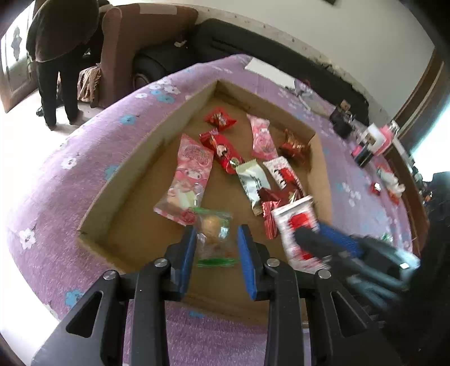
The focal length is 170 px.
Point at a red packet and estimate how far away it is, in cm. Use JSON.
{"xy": [227, 155], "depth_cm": 18.4}
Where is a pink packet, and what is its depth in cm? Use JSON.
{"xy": [185, 193], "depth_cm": 14.6}
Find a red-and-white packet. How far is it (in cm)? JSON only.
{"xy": [294, 215], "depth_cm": 13.8}
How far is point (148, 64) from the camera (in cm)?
94.0
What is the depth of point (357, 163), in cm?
35.7
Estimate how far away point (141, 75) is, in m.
1.01
